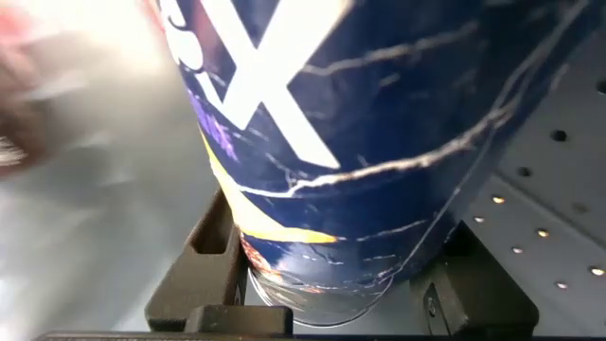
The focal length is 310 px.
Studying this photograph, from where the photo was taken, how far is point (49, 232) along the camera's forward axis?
220 mm

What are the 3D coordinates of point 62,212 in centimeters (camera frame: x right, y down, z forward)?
(-17.8, 3.2, 22.9)

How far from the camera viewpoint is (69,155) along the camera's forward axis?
0.259 m

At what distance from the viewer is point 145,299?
19.6 centimetres

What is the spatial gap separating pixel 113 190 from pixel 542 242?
29.6cm

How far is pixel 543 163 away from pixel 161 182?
250 millimetres

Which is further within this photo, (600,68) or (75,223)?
(75,223)

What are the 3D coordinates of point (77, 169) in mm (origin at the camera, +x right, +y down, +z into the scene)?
(-184, -1, 251)

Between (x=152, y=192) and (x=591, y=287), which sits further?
(x=152, y=192)

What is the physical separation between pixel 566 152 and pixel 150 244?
0.248 metres

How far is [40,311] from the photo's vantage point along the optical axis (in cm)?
19.0

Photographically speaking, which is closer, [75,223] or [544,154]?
[544,154]

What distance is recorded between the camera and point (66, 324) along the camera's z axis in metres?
0.187

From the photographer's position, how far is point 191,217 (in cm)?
22.7

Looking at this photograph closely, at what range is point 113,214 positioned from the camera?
0.228m

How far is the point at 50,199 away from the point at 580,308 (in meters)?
0.367

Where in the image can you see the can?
(341, 142)

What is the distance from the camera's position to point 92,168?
25.2 centimetres
